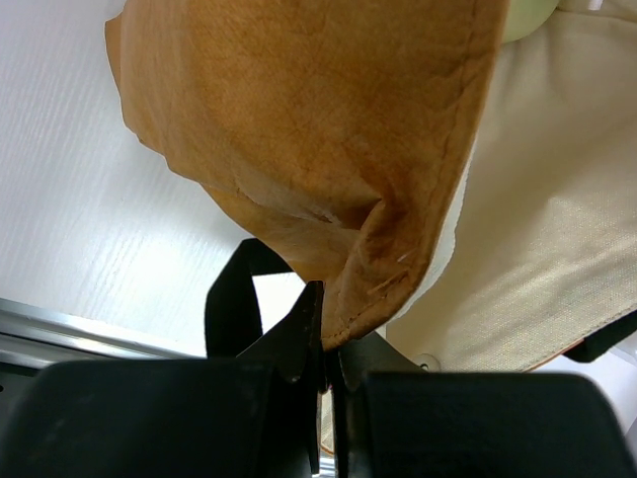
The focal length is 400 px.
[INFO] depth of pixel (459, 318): 17.7 cm
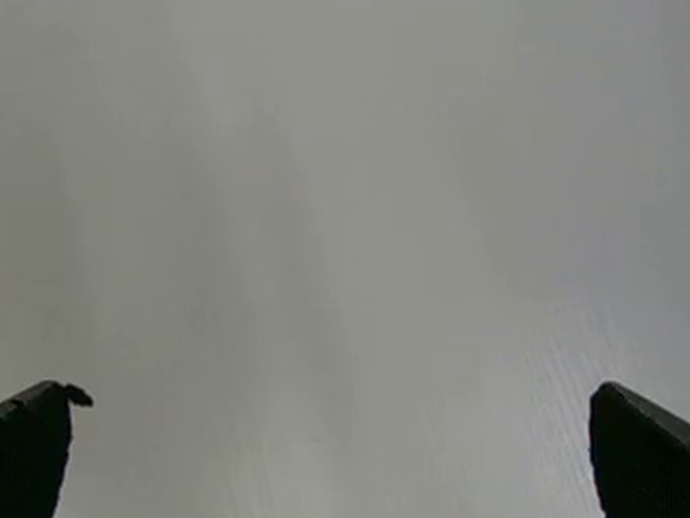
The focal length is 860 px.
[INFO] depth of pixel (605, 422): 13.9 cm
